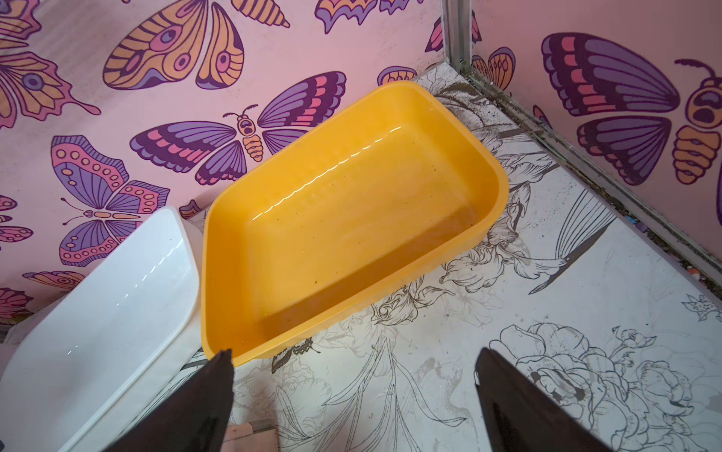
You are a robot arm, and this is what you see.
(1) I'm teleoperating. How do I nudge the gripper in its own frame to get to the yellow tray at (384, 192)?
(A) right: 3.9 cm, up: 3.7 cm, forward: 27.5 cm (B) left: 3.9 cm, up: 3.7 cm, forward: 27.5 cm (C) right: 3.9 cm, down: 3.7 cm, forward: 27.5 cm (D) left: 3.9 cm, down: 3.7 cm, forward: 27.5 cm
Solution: C
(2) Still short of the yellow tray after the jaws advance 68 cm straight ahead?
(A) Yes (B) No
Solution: B
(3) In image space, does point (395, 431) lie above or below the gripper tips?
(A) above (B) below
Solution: B
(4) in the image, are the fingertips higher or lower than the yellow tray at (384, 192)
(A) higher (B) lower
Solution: B
